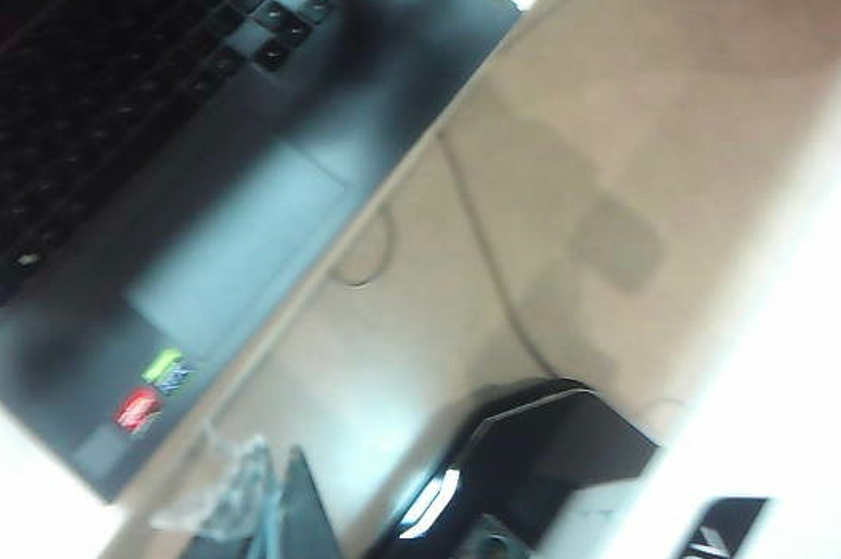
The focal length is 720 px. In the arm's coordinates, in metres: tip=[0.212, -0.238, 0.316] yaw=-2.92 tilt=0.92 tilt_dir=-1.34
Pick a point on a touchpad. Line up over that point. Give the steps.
Touchpad: at (247, 213)
Where the gripper would land: (324, 492)
Error right in the picture ≈ -0.046 m
Error up in the picture ≈ 0.136 m
Picture right, in the arm's axes = (cos(yaw), sin(yaw)) = (cos(-2.92), sin(-2.92)) = (-0.976, -0.220)
Picture up, in the arm's axes = (-sin(yaw), cos(yaw)) = (0.220, -0.976)
Move = error right × picture right + error up × picture up = -0.046 × (-0.976, -0.220) + 0.136 × (0.220, -0.976) = (0.075, -0.123) m
Goal = tip + move = (0.212, -0.238) + (0.075, -0.123) = (0.287, -0.361) m
Distance to move = √(0.075² + (-0.123)²) = 0.144 m
Lined up to begin with (within 0.02 m)? 0.144 ≥ 0.02, so no
